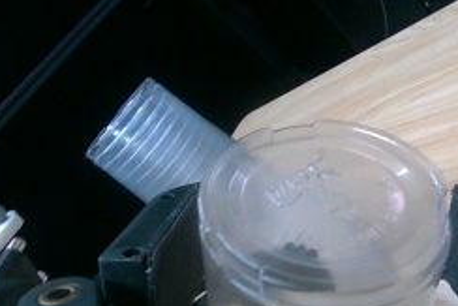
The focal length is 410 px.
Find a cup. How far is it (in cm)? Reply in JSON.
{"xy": [156, 149], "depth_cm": 18.7}
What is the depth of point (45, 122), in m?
1.124
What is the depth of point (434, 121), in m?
0.327
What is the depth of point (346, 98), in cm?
47.9
